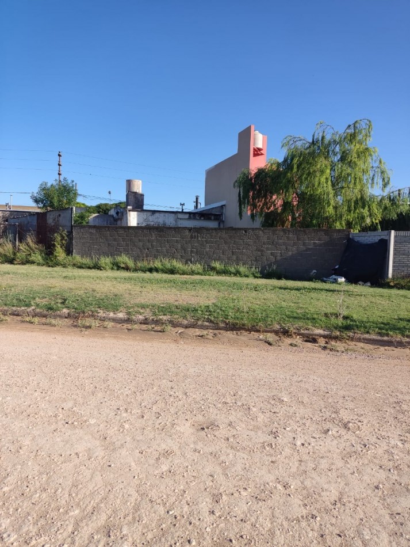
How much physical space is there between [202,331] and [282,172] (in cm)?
1531

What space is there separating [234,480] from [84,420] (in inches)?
53.4

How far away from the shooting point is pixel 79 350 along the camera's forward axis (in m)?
5.38

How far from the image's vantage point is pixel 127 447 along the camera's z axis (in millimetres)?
2867

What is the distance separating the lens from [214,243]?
16516 millimetres

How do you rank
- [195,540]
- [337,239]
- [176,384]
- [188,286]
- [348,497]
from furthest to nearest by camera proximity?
[337,239]
[188,286]
[176,384]
[348,497]
[195,540]

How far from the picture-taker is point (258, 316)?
23.8 ft

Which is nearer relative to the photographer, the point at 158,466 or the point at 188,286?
the point at 158,466

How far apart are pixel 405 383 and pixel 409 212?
22.4 m

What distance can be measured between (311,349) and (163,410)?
3.17 metres

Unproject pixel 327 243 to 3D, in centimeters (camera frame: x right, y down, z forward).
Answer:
(473, -117, 1559)

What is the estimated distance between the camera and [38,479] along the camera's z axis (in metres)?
2.48

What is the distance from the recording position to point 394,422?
11.2 ft

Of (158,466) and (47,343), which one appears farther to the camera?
(47,343)

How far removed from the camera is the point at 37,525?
2.12 meters

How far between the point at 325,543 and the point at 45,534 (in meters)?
1.43

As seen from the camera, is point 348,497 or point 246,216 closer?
point 348,497

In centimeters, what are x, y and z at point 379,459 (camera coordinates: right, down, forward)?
(123, 130, 284)

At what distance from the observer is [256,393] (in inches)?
156

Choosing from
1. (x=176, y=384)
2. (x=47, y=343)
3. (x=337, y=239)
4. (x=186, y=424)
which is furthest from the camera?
(x=337, y=239)

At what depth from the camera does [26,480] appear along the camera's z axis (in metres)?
2.47

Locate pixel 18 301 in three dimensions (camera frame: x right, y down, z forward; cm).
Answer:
(-383, 57, 828)

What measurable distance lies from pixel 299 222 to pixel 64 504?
61.4ft
